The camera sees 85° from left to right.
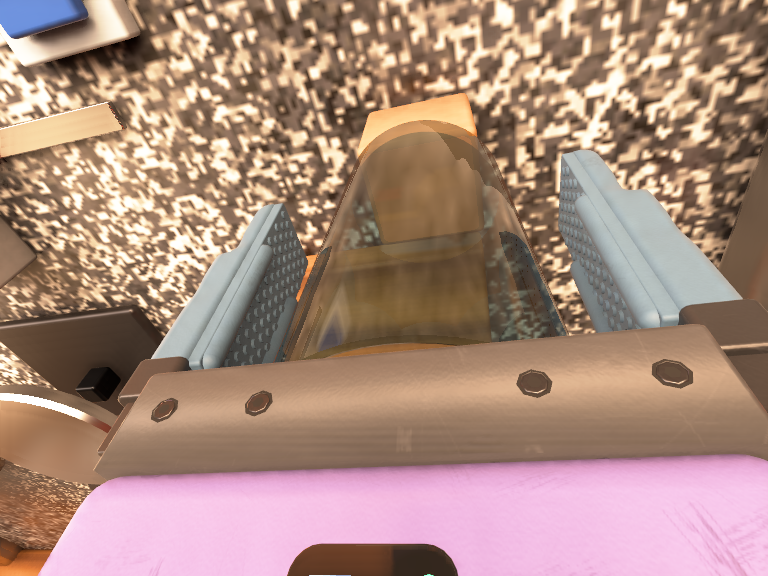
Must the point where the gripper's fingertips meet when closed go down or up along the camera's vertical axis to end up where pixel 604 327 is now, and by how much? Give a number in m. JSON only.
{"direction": "down", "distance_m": 0.037}

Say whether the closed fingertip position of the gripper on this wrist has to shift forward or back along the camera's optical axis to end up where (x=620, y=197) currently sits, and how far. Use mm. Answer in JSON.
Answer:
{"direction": "back", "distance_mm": 45}

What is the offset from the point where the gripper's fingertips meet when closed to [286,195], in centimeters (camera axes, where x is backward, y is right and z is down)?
(-9.5, -7.1, -2.8)

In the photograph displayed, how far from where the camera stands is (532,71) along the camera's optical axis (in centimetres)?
19.4

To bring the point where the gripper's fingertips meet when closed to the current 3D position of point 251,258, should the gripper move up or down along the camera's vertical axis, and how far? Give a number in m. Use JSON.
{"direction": "down", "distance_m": 0.018}

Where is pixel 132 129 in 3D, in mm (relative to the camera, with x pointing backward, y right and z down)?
(-227, -137, -86)

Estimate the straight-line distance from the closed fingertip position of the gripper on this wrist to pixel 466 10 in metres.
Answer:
0.10

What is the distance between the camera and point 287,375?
0.235 ft

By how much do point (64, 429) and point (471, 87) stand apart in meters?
0.34

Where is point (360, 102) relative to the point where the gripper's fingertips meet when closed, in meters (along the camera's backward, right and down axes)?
(-0.058, -0.025, -0.066)

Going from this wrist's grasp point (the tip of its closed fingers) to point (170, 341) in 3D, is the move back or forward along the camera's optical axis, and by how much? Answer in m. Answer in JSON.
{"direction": "back", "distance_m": 0.049}

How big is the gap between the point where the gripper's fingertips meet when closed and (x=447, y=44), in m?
0.09

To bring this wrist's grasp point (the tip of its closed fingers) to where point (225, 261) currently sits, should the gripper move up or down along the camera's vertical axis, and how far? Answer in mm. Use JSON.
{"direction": "down", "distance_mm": 19}

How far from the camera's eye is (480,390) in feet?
0.20

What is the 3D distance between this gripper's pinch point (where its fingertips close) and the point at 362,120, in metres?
0.09

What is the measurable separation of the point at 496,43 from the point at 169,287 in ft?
0.85

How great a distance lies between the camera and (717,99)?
7.71 inches

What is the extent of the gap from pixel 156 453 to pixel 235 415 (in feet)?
0.04

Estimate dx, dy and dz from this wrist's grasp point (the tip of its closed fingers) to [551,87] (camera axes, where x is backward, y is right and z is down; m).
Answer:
(-0.047, 0.067, -0.069)

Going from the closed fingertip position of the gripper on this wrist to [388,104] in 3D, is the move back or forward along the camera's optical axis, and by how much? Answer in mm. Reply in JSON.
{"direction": "forward", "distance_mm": 58}
